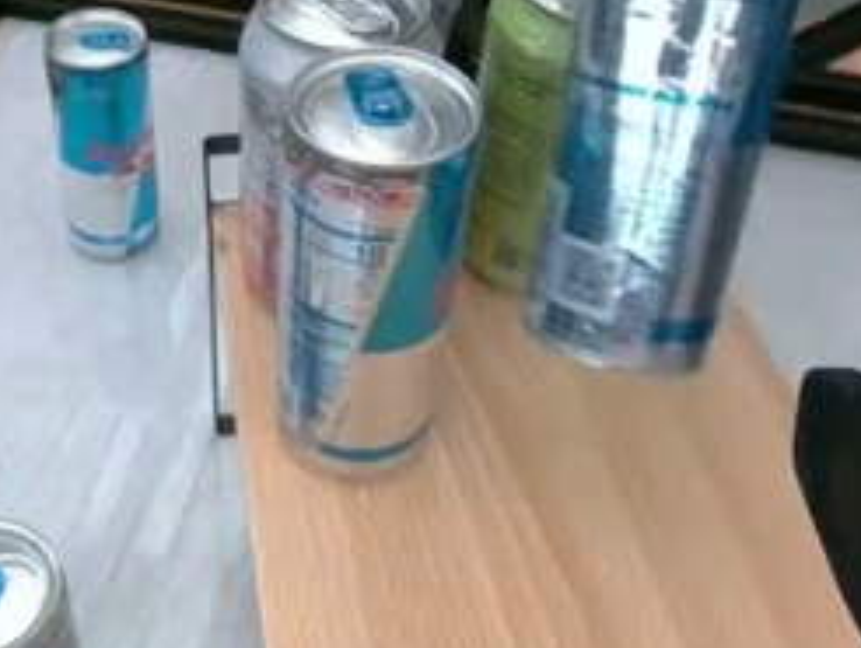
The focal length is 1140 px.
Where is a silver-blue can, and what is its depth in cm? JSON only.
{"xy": [99, 40], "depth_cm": 57.7}
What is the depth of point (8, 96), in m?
0.758
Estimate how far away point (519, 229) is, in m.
0.405
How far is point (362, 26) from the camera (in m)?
0.348
